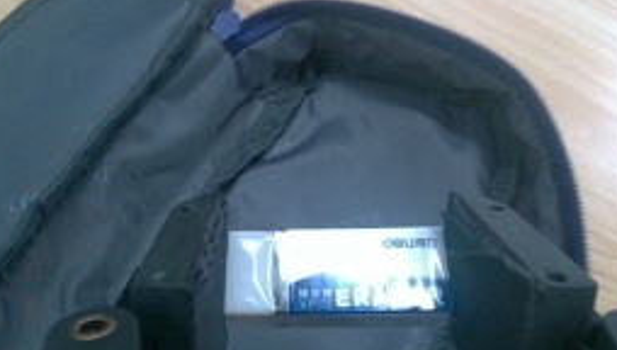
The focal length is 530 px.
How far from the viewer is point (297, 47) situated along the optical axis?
21.4 centimetres

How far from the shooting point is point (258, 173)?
0.197 metres

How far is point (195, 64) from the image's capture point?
0.194 metres

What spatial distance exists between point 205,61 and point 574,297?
0.158 m

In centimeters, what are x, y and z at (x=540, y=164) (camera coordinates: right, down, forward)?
(7.2, -0.3, 16.8)

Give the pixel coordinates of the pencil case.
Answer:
(20,193)

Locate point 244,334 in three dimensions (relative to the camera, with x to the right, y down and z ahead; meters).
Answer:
(-0.020, 0.050, 0.164)

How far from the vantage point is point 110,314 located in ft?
0.222

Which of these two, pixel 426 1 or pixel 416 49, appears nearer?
pixel 416 49

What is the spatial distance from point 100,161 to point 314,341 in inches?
3.56

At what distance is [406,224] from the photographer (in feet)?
0.598

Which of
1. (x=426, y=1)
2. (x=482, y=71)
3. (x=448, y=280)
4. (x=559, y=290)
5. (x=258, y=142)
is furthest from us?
(x=426, y=1)

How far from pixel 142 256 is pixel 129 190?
0.075 feet

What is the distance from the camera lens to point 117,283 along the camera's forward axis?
0.171 metres

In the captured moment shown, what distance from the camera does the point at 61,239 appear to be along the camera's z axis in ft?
0.533

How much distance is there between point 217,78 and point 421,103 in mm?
79

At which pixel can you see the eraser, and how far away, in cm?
(341, 273), 8.8 cm

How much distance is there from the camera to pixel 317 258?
89 mm

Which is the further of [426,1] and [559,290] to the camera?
[426,1]
